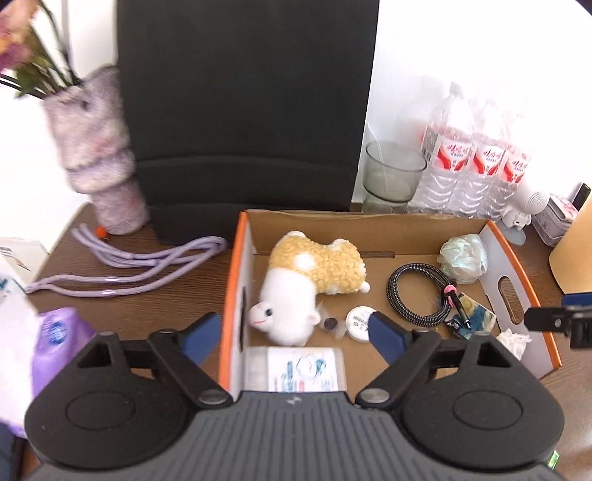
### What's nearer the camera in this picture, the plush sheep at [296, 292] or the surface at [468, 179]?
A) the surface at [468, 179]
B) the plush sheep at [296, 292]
B) the plush sheep at [296, 292]

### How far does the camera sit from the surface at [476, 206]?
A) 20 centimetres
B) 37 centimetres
B) 37 centimetres

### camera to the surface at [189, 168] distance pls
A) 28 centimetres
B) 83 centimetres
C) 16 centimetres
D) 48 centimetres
A) 28 centimetres

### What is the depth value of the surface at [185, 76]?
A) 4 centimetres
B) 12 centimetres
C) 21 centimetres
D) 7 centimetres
C) 21 centimetres

